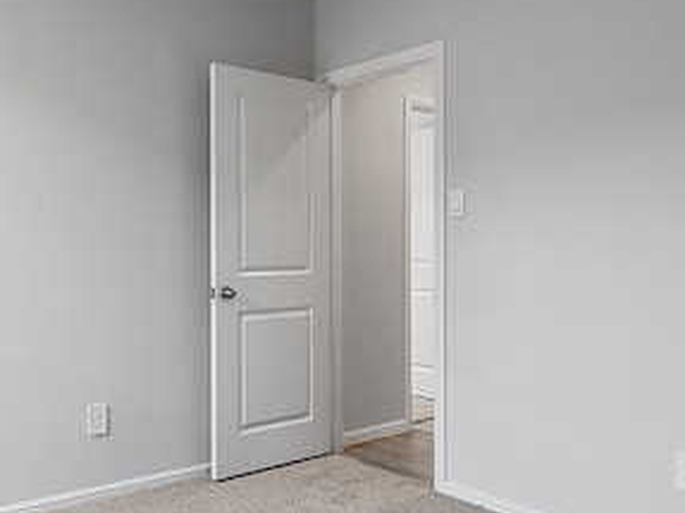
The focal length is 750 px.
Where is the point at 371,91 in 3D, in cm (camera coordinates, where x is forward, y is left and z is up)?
(434, -15, 95)

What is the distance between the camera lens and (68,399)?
10.1ft

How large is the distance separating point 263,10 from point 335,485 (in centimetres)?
236

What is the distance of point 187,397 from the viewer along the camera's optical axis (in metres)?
3.50

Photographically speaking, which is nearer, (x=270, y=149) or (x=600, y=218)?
(x=600, y=218)

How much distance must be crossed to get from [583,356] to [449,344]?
24.5 inches

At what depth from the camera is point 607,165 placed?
2.87m

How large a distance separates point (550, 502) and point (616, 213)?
115 cm

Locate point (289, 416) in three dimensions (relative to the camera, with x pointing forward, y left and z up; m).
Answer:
(3.79, 0.28, -0.80)

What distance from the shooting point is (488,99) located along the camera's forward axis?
323 cm

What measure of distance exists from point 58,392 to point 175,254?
32.0 inches

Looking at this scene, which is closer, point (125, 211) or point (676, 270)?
point (676, 270)

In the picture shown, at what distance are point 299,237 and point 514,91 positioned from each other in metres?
1.28

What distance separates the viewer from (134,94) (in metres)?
3.28

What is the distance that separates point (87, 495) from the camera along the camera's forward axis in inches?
124

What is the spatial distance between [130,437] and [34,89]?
157cm

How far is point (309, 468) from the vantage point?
146 inches

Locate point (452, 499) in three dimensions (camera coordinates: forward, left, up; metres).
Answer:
(3.34, -0.46, -1.05)

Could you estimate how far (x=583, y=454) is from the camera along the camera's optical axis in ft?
9.68

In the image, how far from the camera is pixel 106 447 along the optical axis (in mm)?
3207
